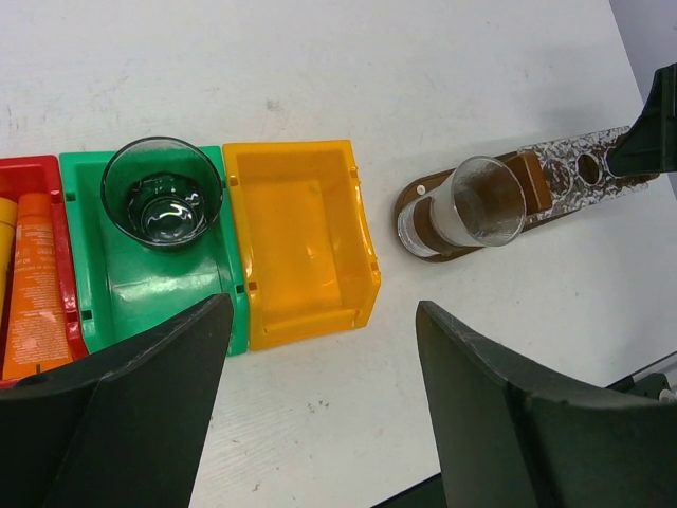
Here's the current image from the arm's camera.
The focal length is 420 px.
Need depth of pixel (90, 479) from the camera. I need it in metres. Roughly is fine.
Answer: 0.07 metres
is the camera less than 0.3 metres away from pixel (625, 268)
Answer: No
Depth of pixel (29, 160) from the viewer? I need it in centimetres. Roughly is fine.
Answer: 30 centimetres
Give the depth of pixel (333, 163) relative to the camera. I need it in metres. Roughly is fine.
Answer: 0.40 metres
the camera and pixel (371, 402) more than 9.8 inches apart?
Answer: Yes
